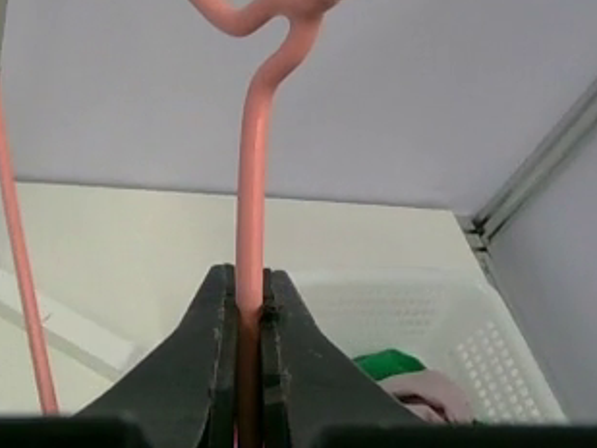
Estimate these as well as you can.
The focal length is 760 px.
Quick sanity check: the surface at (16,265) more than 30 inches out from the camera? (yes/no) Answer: No.
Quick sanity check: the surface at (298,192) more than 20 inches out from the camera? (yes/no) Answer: Yes.
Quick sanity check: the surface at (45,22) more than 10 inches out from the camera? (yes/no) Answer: Yes.
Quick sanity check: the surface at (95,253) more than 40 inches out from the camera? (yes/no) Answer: No.
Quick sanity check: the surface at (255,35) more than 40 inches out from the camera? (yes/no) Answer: No.
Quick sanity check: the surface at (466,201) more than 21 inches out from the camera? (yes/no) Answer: Yes.
